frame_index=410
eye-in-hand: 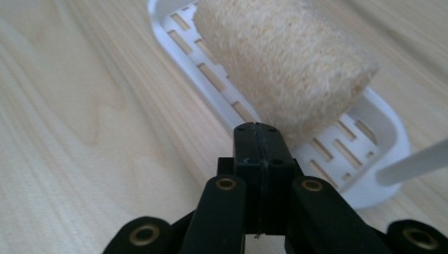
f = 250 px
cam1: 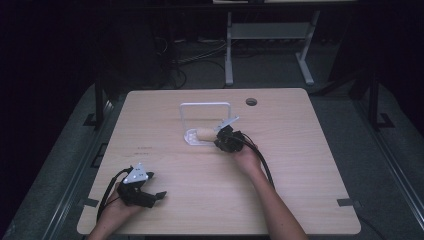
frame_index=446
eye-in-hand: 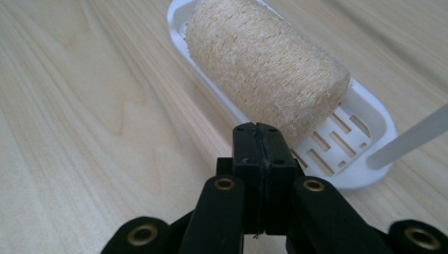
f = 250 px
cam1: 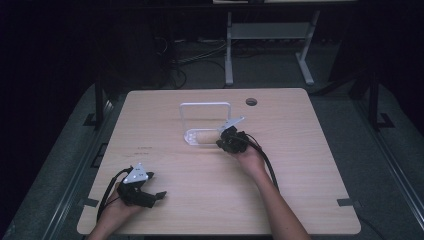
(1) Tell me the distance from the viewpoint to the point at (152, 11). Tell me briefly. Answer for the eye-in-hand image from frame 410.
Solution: The depth at the point at (152, 11) is 14.7cm.
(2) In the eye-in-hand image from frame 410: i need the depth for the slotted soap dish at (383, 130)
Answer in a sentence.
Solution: Looking through the camera, the slotted soap dish at (383, 130) is about 12.4cm away.
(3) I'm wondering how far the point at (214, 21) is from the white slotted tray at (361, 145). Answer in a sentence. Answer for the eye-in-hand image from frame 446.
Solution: Between the white slotted tray at (361, 145) and the point at (214, 21), the distance is 10.4cm.
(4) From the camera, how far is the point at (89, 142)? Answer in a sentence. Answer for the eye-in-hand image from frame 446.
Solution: The distance between the lens and the point at (89, 142) is 14.4cm.
